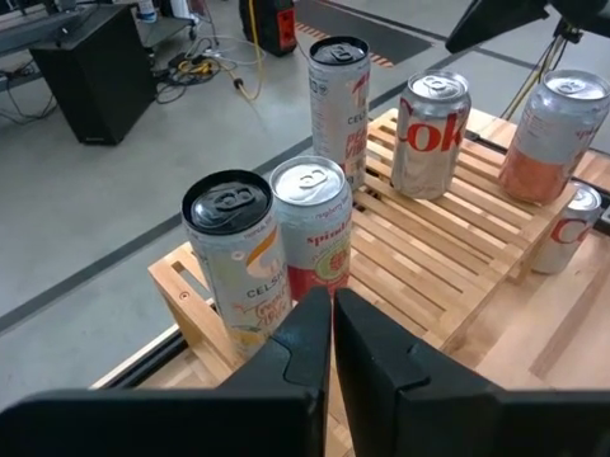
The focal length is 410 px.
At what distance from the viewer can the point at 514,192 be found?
43.9cm

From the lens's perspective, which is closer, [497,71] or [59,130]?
[59,130]

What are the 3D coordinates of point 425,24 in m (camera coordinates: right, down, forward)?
(0.928, -1.580, 3.209)

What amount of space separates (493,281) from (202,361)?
34.6cm

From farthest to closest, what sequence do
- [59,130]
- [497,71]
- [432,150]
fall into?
[497,71] > [59,130] > [432,150]

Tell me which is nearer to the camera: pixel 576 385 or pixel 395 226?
pixel 395 226

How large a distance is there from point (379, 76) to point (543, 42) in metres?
1.234

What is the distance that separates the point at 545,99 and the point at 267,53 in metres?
2.935

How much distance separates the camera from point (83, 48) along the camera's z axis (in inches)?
76.85

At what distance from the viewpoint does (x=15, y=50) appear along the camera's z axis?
210.4cm

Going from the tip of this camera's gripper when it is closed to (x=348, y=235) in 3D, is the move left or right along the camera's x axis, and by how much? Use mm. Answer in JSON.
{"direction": "right", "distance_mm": 27}

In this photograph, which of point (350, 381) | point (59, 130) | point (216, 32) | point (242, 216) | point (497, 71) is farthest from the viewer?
point (216, 32)

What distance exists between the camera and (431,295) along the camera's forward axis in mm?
371

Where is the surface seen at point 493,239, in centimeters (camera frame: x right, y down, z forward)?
(18.8, 1.1, 41.6)

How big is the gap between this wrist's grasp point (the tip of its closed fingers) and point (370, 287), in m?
0.275

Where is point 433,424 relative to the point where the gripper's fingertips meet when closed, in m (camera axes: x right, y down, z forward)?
(0.008, 0.003, -0.062)

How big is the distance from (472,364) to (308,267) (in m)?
0.299

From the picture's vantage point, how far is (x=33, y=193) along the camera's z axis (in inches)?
81.45

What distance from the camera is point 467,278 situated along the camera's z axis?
382 millimetres

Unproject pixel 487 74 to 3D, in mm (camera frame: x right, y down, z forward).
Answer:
(1158, -983, 2645)

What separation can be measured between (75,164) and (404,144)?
7.478 feet

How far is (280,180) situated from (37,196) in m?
2.215

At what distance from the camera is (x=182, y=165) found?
2.170 meters

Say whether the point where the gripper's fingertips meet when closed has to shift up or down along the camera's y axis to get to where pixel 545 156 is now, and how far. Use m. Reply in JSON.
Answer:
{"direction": "up", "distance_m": 0.088}

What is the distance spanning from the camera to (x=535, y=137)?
1.283ft

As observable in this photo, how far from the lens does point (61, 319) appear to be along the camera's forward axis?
154.4 centimetres

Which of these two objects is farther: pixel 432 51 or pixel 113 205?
pixel 432 51
